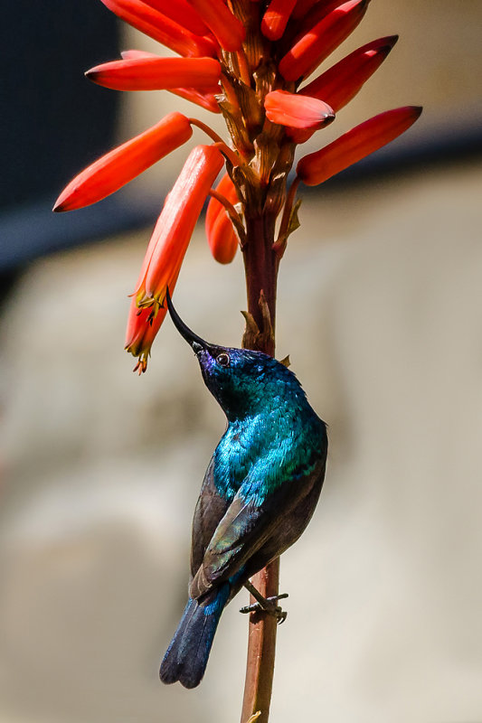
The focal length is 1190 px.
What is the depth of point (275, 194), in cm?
30.7
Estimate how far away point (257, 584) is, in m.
0.315
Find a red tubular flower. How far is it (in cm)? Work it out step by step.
Pixel: (176, 225)
Opposite edges: (144, 305), (209, 145)
Size in the image = √((209 − 144)² + (305 − 145)²) = 173 px
Physical size ≈ 4.4 cm
Depth = focal length × physical size / size in the image = 1190 × 4.4 / 173 = 30.3 cm
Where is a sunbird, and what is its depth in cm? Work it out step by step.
Pixel: (244, 492)
Opposite edges: (198, 684), (271, 359)
Size in the image = √((271 − 198)² + (684 − 359)²) = 333 px
Physical size ≈ 8.5 cm
Depth = focal length × physical size / size in the image = 1190 × 8.5 / 333 = 30.4 cm
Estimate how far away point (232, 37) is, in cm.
30.5
